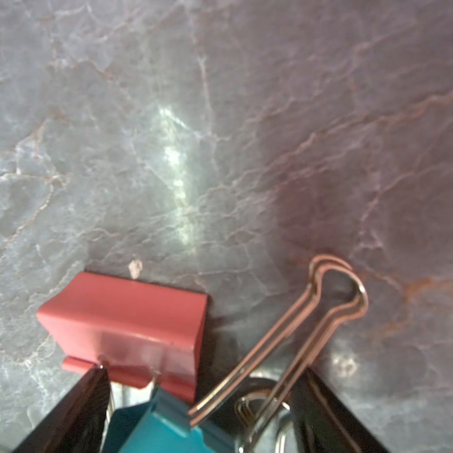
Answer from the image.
**If I push the pink binder clip @ x=126, y=324 from its right side, will it move toward the centre or away from the centre of the photo?**
away from the centre

**If a horizontal line sweeps down the photo from its top edge, which would it touch first, the pink binder clip @ x=126, y=324 or the blue clip @ x=164, y=445?**
the pink binder clip

